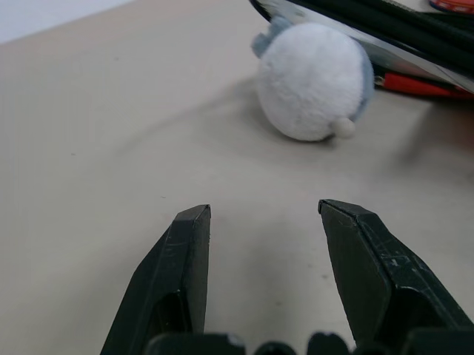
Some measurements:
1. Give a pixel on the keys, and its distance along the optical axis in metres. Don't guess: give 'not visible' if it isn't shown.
not visible
